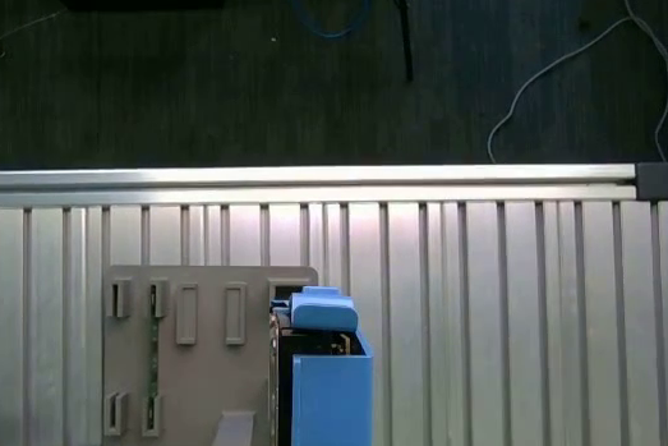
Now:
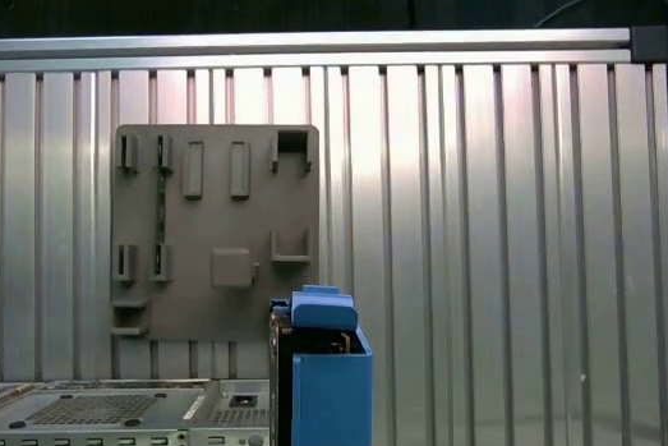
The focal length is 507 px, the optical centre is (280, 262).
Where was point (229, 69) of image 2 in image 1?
[224, 205]
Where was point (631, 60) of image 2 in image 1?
[636, 197]
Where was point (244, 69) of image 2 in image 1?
[240, 206]
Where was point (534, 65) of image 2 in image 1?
[538, 202]
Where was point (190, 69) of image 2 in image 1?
[184, 205]
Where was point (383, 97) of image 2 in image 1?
[384, 233]
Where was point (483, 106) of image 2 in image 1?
[486, 244]
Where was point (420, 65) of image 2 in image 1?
[422, 202]
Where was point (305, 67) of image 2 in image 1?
[303, 203]
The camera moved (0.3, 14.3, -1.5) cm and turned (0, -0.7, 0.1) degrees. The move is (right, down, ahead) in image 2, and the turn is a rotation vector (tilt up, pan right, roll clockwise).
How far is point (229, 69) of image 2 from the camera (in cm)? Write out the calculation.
In image 1: (224, 205)
Lens distortion: small
Corrected for the turn = (224, 205) rotated by (0, 0.7, -0.1) degrees = (230, 205)
Parallax in y = 205 - 69 = 136 px
Pixels from centre = 205 - 262 = -57 px
Depth = (focal length * move down - pixels from centre * move ahead) / parallax = (507 * 14.3 - (-57) * (-1.5)) / 136 = (7250.1 - 85.5) / 136 = 7164.6 / 136 = 52.7 cm
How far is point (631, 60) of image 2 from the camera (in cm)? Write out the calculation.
In image 1: (636, 197)
Lens distortion: small
Corrected for the turn = (636, 197) rotated by (0, 0.7, -0.1) degrees = (645, 196)
Parallax in y = 196 - 60 = 136 px
Pixels from centre = 196 - 262 = -66 px
Depth = (focal length * move down - pixels from centre * move ahead) / parallax = (507 * 14.3 - (-66) * (-1.5)) / 136 = (7250.1 - 99) / 136 = 7151.1 / 136 = 52.6 cm
